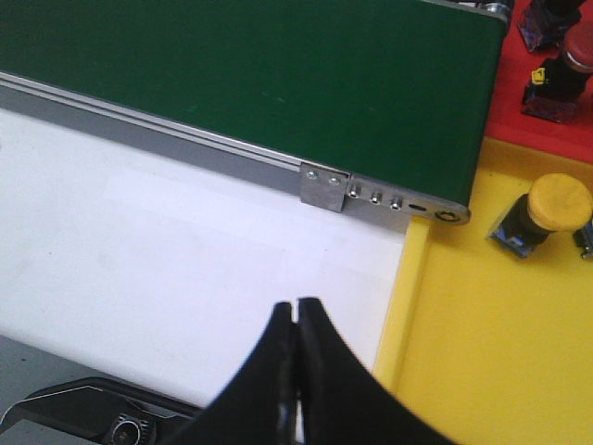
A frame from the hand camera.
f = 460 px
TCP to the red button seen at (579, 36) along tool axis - 25cm
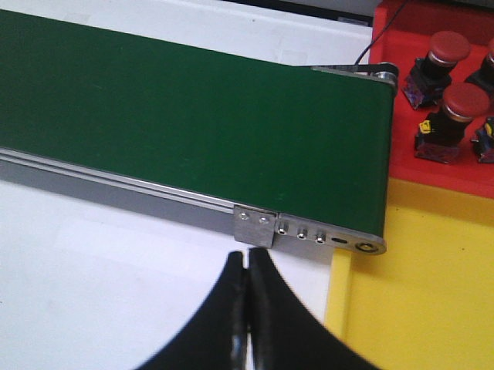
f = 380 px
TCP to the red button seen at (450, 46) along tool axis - 28cm
